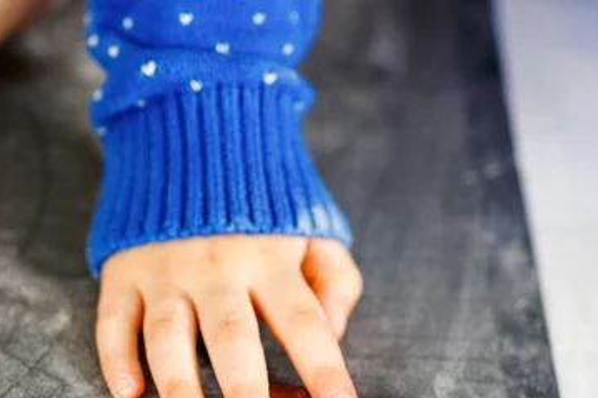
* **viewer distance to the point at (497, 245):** 21.1 in
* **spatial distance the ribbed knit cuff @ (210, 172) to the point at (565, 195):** 4.9 in
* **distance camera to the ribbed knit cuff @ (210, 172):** 19.9 in
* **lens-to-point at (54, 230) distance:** 21.2 in
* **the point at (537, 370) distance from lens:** 19.6 in
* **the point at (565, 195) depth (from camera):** 21.8 in
